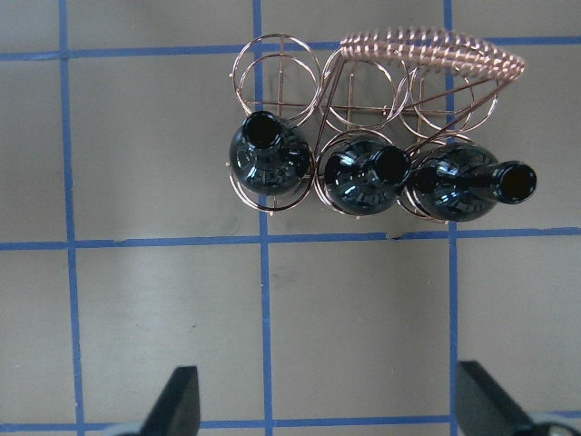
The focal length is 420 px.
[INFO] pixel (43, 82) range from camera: 52.3 cm
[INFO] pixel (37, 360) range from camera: 53.8 cm
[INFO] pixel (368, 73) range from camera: 51.9 cm
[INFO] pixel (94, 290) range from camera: 53.4 cm
